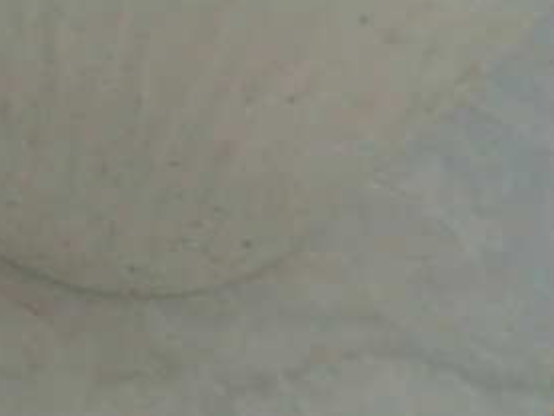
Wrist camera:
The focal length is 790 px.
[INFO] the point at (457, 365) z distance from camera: 35 cm
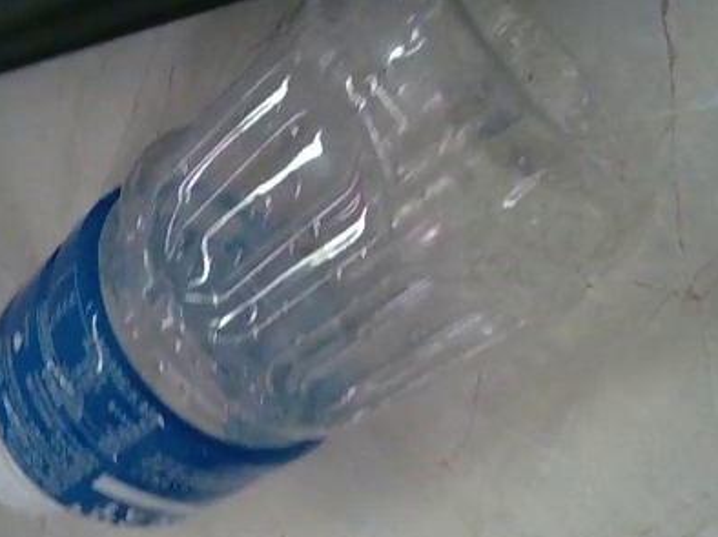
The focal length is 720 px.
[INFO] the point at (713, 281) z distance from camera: 13 cm
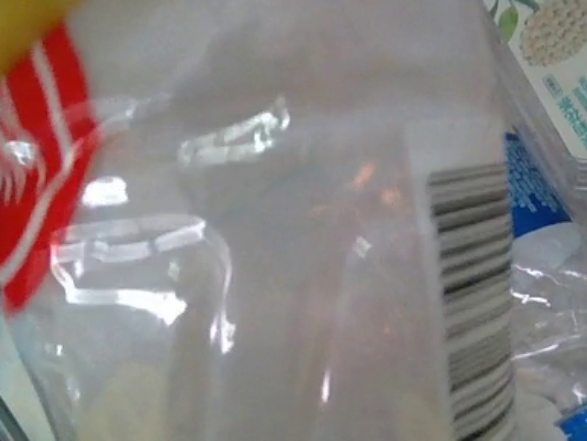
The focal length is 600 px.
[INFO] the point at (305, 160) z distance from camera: 6 cm
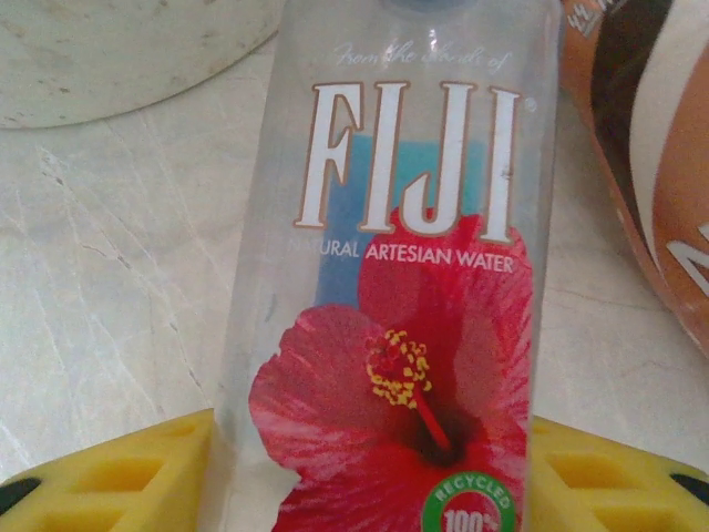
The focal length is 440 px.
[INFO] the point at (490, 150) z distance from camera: 7 cm
